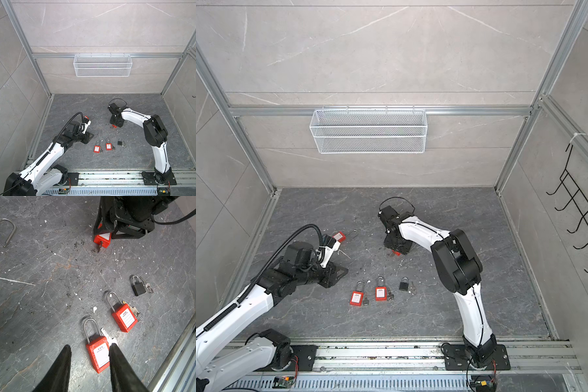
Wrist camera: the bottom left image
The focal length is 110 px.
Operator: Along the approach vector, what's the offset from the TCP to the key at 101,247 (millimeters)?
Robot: 237mm from the fingertips.
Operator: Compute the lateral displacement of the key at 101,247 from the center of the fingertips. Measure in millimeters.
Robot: Maybe 31mm right.
